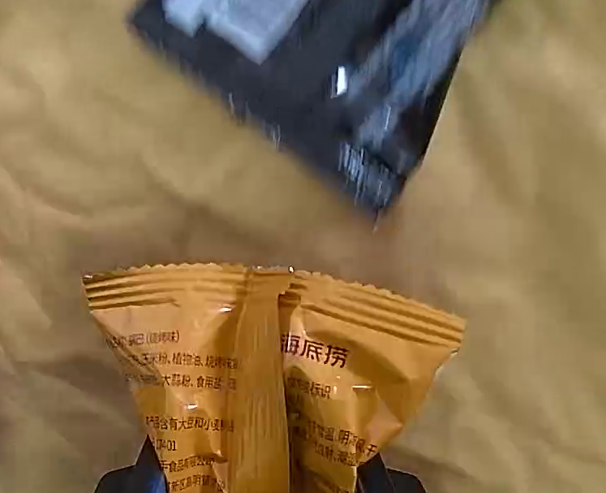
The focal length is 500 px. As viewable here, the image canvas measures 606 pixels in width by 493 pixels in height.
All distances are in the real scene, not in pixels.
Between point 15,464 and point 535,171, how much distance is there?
0.18m

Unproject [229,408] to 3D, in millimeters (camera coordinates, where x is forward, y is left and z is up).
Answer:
(87, 13, -29)

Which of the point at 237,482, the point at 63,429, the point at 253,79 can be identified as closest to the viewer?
the point at 237,482

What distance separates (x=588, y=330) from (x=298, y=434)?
0.08 meters

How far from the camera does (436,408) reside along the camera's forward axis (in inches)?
4.73

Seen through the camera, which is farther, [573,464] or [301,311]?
[573,464]

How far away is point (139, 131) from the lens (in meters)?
0.11

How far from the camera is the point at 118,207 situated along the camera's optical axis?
0.11 m

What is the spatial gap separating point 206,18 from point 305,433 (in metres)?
0.09

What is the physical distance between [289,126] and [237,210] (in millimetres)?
22

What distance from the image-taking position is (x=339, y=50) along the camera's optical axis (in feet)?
0.34

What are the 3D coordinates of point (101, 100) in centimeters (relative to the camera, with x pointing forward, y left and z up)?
(10.9, 4.7, 3.6)

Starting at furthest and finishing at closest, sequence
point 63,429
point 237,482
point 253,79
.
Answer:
point 63,429 > point 253,79 > point 237,482

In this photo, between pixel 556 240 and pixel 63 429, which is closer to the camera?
pixel 556 240

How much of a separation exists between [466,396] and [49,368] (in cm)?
11.6

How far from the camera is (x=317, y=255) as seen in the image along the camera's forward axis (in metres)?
0.12

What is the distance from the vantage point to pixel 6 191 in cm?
11.7

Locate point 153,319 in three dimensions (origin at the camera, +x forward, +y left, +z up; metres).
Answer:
(0.088, 0.027, -0.013)

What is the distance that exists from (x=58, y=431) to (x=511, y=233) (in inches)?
5.50

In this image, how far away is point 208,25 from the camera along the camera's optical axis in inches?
4.06

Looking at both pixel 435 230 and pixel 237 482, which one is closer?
pixel 237 482

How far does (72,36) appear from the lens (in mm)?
105

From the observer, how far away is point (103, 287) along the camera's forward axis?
0.09 metres
